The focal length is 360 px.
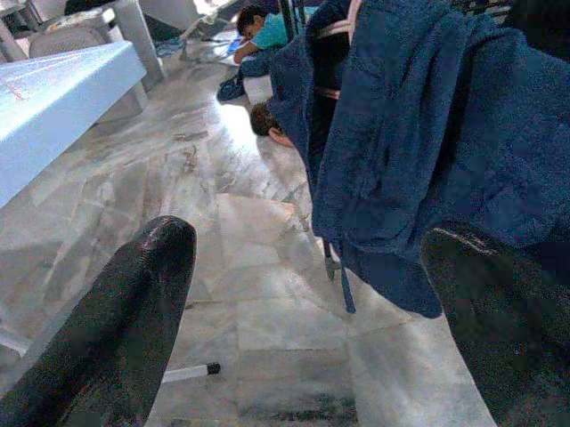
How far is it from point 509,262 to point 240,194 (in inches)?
51.44

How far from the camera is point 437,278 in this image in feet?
0.31

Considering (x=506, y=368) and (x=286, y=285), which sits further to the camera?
(x=286, y=285)

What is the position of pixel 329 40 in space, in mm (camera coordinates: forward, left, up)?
(336, -38, 160)

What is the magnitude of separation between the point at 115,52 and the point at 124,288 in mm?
498

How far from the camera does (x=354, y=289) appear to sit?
38.66 inches

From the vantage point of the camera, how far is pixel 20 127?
13.36 inches

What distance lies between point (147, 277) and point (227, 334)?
95.3 cm

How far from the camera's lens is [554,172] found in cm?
22.1

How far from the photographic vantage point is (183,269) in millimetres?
88

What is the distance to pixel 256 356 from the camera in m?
0.90

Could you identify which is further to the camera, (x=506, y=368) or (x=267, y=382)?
(x=267, y=382)

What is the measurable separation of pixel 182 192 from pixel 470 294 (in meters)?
1.43

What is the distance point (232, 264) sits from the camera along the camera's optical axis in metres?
1.12

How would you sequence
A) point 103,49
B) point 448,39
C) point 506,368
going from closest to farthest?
1. point 506,368
2. point 448,39
3. point 103,49

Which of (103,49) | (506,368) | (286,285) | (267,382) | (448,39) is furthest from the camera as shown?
(286,285)

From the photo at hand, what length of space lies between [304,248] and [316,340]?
29.9 cm

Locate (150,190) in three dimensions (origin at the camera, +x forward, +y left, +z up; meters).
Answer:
(1.482, 0.564, 0.089)

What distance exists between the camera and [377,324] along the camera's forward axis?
2.956 ft

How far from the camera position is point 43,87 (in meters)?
0.41

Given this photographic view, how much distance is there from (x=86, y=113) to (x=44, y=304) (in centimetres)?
100.0

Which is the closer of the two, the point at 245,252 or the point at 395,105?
the point at 395,105

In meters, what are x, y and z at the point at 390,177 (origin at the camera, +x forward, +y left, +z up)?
(0.282, -0.080, 0.027)
